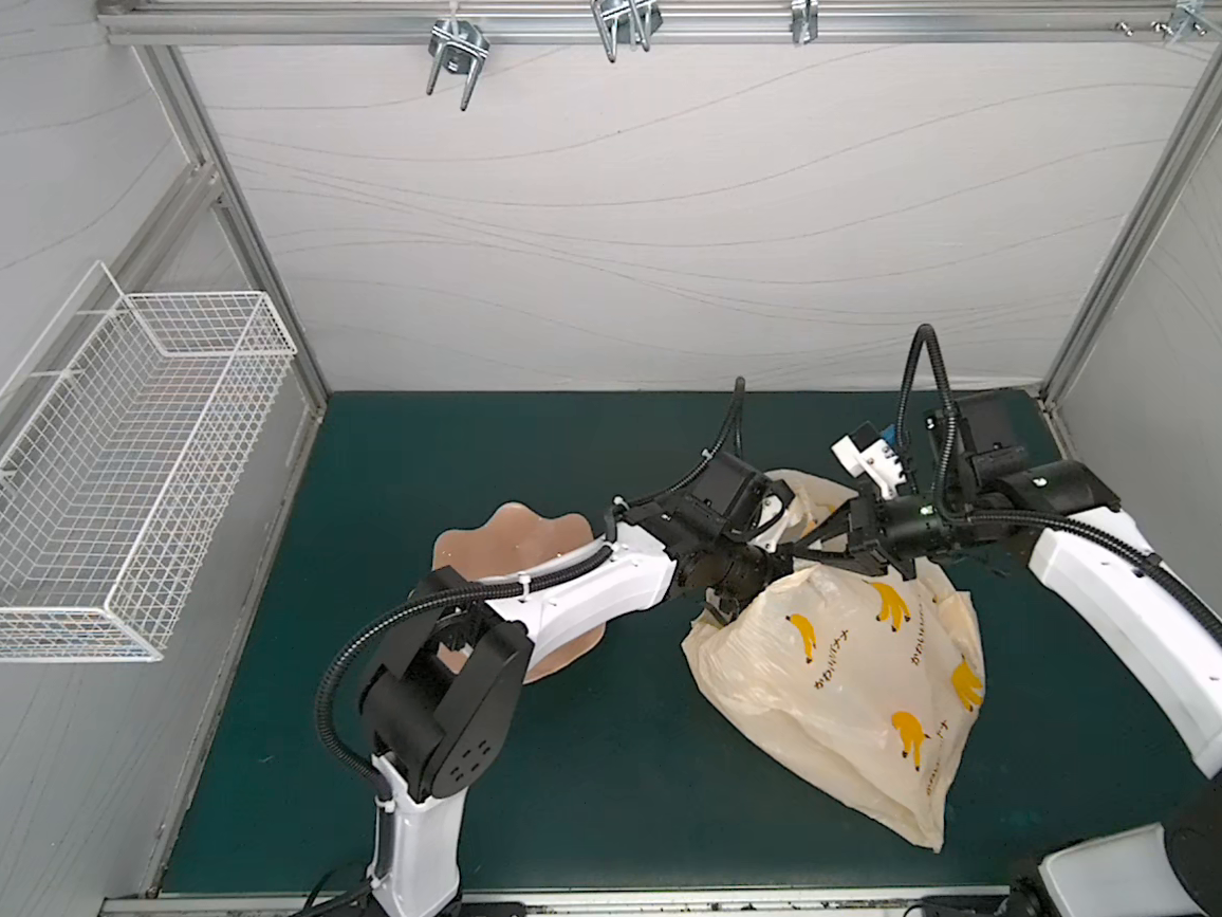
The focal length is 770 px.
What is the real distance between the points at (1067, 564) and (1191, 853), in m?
0.185
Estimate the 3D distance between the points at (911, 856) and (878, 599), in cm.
27.5
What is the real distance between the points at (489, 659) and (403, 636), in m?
0.073
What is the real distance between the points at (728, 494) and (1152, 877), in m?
0.421
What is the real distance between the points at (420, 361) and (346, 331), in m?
0.116
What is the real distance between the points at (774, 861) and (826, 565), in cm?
33.5
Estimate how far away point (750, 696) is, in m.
0.754
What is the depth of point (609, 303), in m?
1.134
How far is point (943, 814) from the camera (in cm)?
81.3
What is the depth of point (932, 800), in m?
0.800
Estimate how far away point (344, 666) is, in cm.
46.9
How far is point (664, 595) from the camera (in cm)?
66.3
